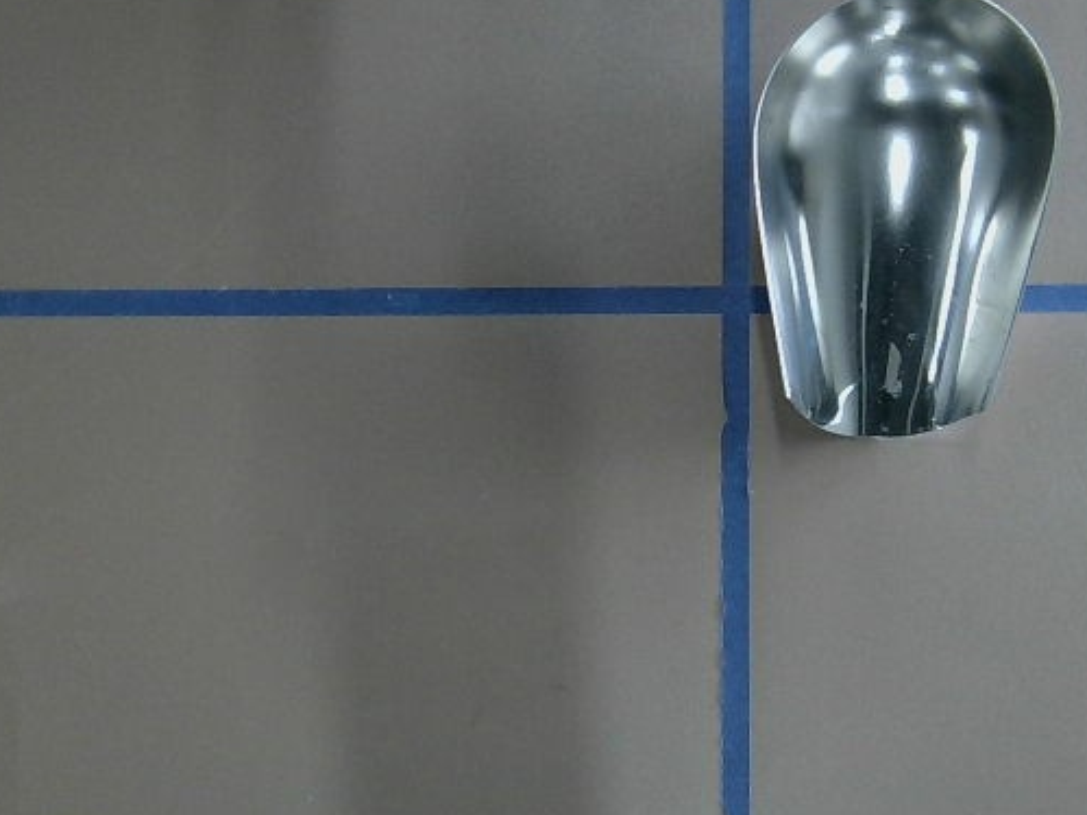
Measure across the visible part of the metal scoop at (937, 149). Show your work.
Actual size ~ 9.6 cm
Opposite edges: (754, 149), (1053, 149)
Apparent size = 1053 - 754 = 299 px
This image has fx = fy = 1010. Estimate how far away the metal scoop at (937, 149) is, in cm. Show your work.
Depth = focal length * actual size / apparent size = 1010 * 9.6 / 299 = 32.4 cm
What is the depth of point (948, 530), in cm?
35.9
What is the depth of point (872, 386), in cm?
34.2
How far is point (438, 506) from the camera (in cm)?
36.7
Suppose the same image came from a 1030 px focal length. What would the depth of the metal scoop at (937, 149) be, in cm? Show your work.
Depth = focal length * actual size / apparent size = 1030 * 9.6 / 299 = 33.1 cm
